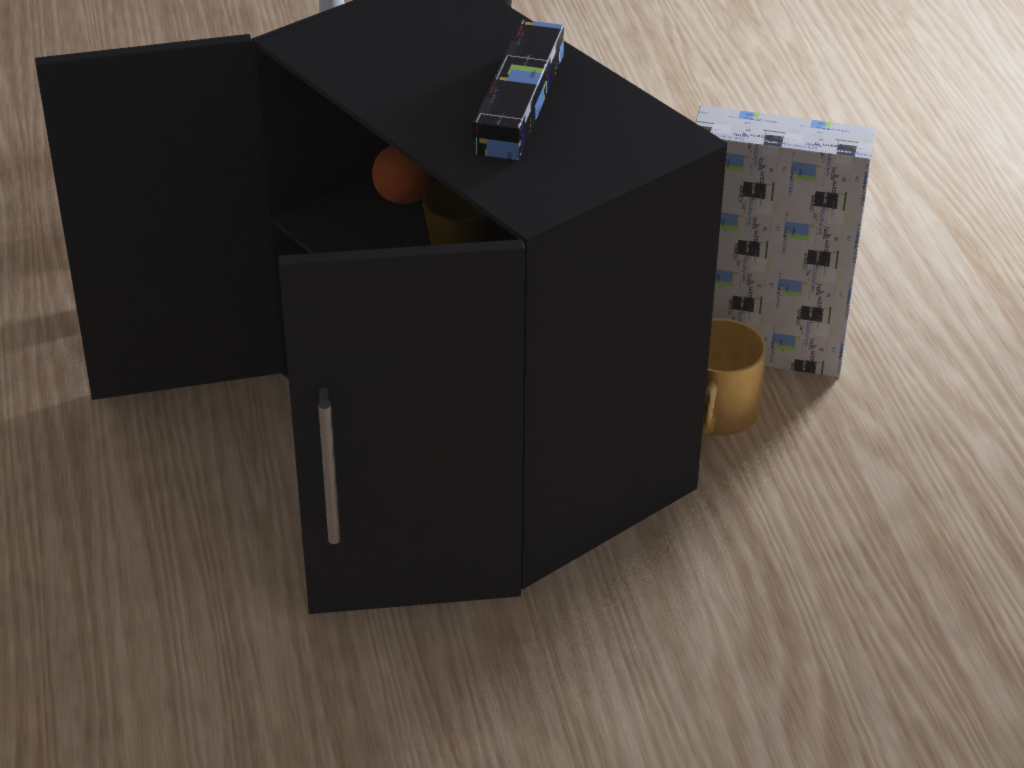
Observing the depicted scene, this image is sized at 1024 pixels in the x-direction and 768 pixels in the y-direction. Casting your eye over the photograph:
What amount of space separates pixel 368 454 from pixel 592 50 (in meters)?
1.077

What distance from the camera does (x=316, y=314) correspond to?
1691mm

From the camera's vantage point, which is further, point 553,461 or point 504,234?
point 504,234

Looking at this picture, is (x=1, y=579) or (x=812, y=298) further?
(x=812, y=298)

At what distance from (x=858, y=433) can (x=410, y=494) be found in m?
0.542

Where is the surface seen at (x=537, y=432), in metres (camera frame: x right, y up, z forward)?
(0.023, -0.044, 1.832)

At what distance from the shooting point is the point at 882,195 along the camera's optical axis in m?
2.460

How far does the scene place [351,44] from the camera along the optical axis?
1.922 m

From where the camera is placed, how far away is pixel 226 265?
6.842 feet

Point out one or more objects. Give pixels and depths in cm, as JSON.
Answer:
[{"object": "box", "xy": [518, 90], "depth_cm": 179.7}]

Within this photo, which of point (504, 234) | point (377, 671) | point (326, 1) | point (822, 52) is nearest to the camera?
point (377, 671)

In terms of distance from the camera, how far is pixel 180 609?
1.927 m

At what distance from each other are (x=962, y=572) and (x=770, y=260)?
384 millimetres

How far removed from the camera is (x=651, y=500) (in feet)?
6.610

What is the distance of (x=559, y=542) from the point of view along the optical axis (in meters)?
1.948

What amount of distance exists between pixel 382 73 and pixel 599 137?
8.85 inches

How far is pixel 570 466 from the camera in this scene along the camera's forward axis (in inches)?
74.55

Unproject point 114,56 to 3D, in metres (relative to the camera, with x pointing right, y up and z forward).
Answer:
(-0.373, 0.308, 1.905)
